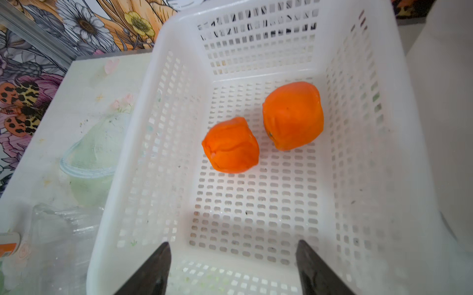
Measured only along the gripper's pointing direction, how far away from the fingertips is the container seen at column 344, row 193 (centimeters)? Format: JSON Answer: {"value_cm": 8.9}
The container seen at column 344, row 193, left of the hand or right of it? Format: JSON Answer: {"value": "right"}
